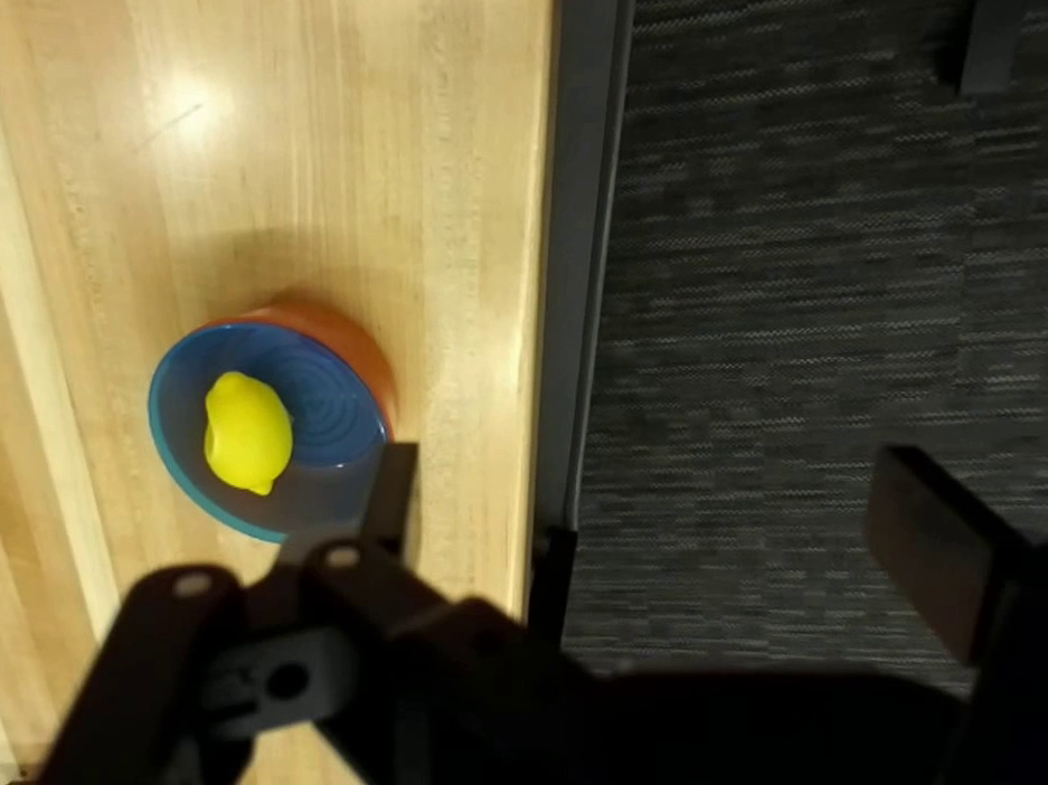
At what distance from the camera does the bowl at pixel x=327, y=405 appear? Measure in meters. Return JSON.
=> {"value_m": 0.390}
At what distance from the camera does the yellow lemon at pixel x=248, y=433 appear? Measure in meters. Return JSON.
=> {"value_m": 0.376}
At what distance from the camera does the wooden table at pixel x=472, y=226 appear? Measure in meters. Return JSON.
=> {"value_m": 0.368}
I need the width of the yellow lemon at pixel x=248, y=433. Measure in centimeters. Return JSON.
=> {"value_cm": 4.0}
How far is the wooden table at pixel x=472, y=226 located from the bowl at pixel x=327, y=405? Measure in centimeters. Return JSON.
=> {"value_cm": 10.9}
